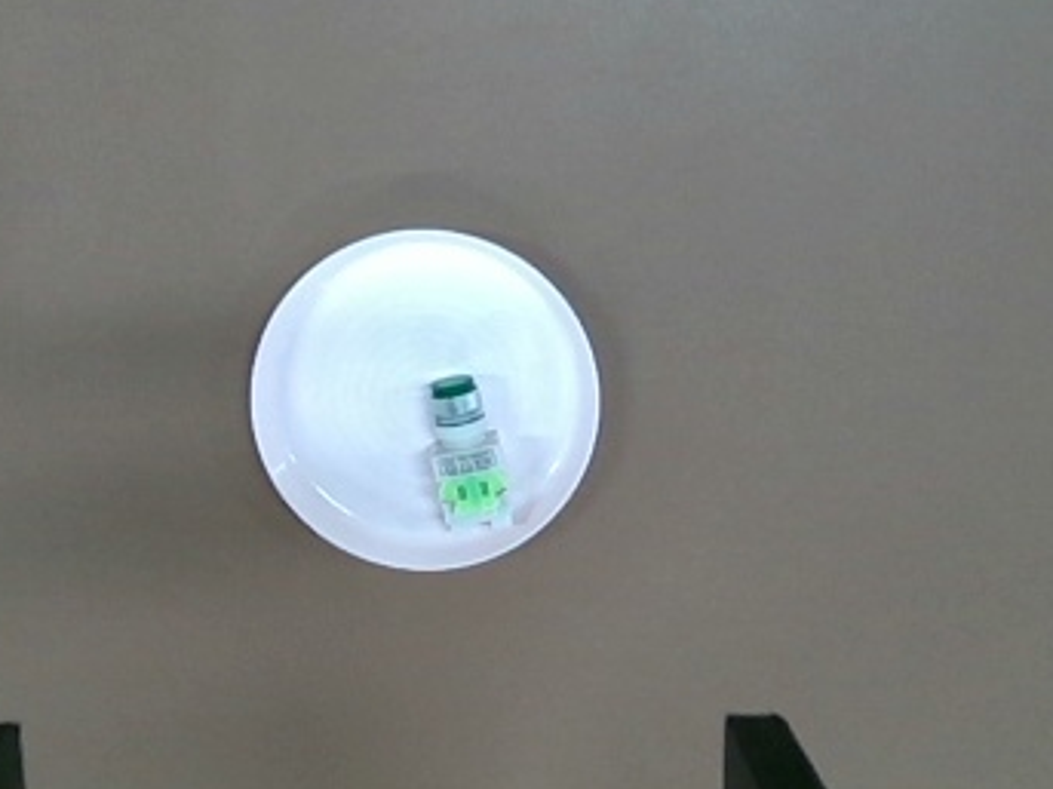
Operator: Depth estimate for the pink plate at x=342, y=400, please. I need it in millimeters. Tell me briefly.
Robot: In camera coordinates, the pink plate at x=342, y=400 has a depth of 641 millimeters.
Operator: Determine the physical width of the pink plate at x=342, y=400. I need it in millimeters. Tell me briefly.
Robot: The true width of the pink plate at x=342, y=400 is 186 millimeters.
